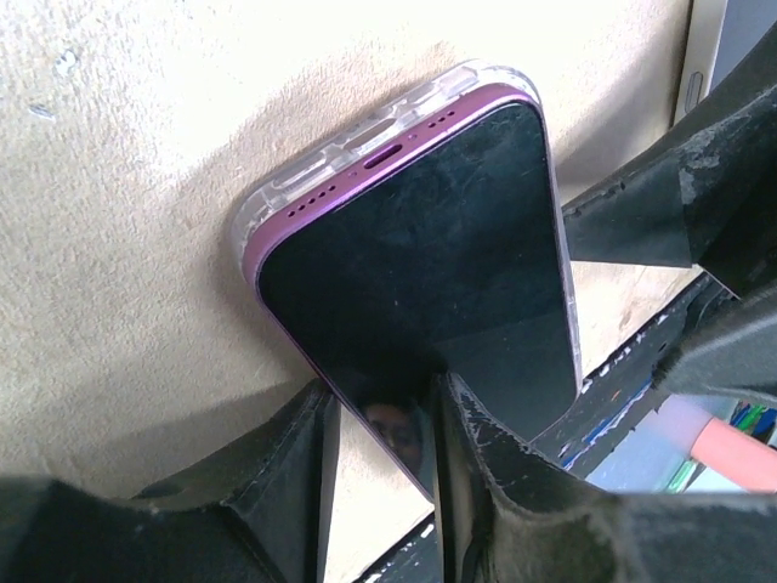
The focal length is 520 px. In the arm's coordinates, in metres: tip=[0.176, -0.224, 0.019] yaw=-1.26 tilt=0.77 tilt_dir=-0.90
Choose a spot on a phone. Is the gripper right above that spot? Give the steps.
Phone: at (429, 232)
Where the gripper would land: (388, 384)
Error right in the picture ~ 0.005 m
Error up in the picture ~ 0.050 m
Picture right, in the arm's axes = (cos(yaw), sin(yaw)) = (cos(-1.26), sin(-1.26)) = (0.306, -0.952)
Picture up, in the arm's axes = (-sin(yaw), cos(yaw)) = (0.952, 0.306)
Move = error right * picture right + error up * picture up = 0.005 * (0.306, -0.952) + 0.050 * (0.952, 0.306) = (0.049, 0.011) m
New position = tip + move = (0.176, -0.224) + (0.049, 0.011) = (0.225, -0.213) m
Length of the move = sqrt(0.049**2 + 0.011**2) = 0.050 m
Lined up (within 0.02 m)? 0.050 >= 0.02, so no
